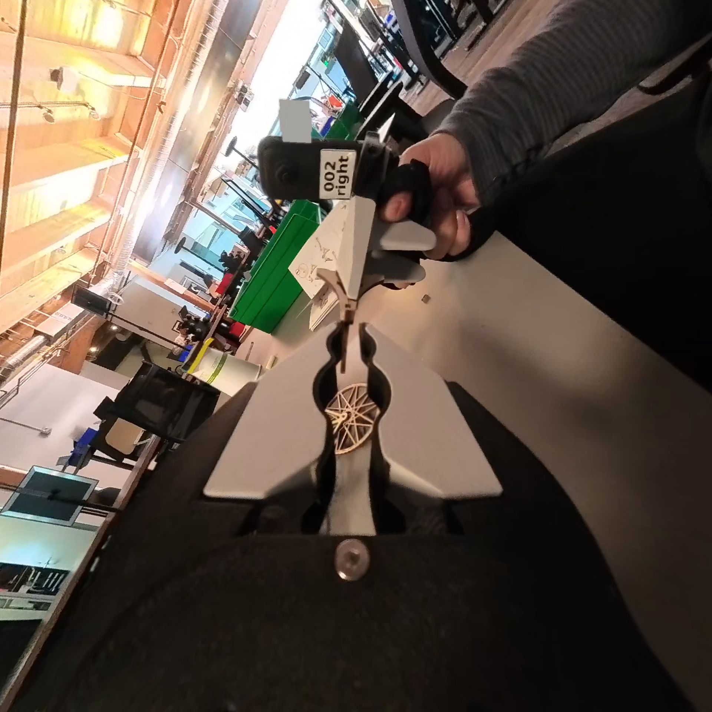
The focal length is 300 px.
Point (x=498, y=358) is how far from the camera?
177 millimetres
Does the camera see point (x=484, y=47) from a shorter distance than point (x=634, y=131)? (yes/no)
no
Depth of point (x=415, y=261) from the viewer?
218 millimetres
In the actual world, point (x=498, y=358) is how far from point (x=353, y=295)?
93 millimetres
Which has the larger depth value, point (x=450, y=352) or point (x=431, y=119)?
point (x=431, y=119)
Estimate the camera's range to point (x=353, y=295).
162 millimetres
